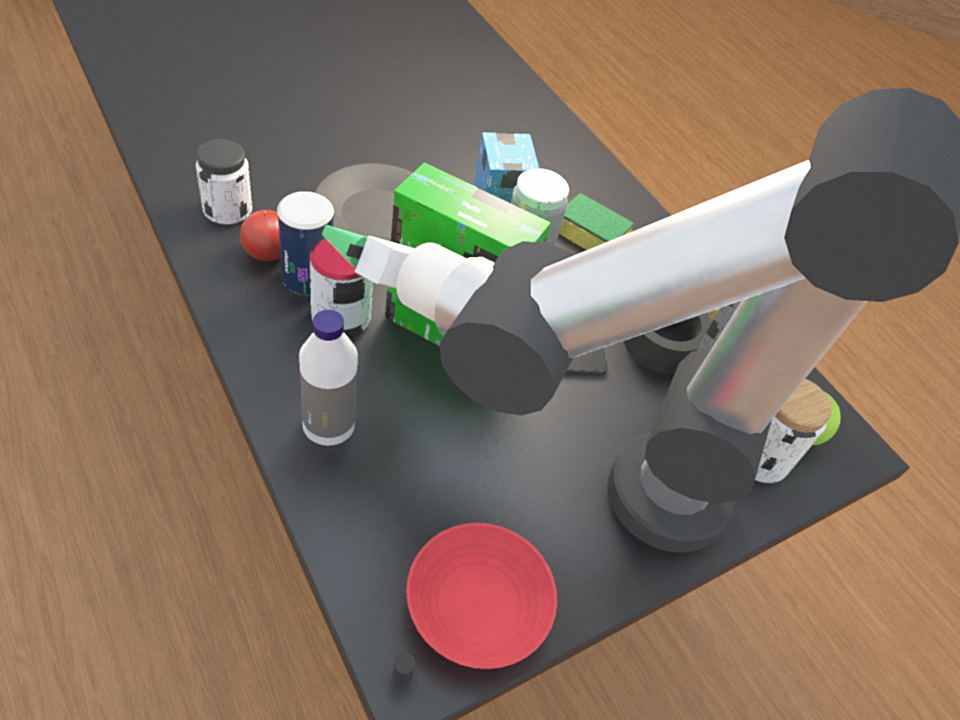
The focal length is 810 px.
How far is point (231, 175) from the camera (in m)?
1.049
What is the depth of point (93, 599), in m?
1.390
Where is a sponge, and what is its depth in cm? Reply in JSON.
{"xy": [592, 223], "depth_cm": 116.1}
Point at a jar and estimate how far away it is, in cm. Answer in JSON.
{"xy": [223, 181], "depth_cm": 104.6}
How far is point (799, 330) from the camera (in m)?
0.645
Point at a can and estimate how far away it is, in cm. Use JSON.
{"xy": [301, 236], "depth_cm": 96.5}
